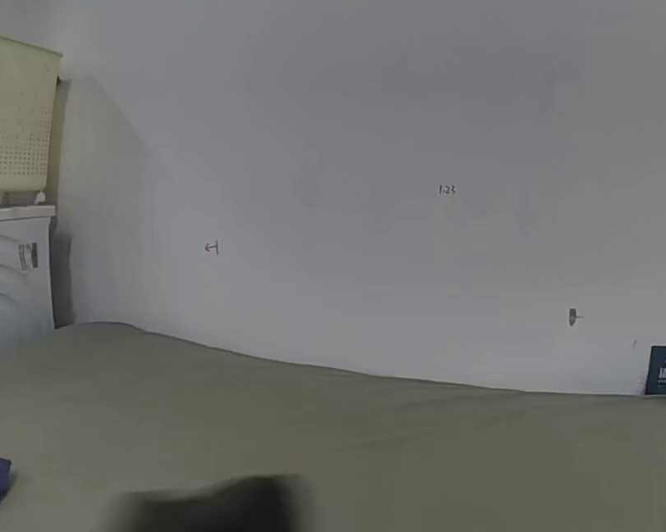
- point 581,341 depth from viewpoint: 1005 mm
- point 566,70 camera depth: 949 mm
- point 628,137 compared to point 308,508, nearer: point 308,508
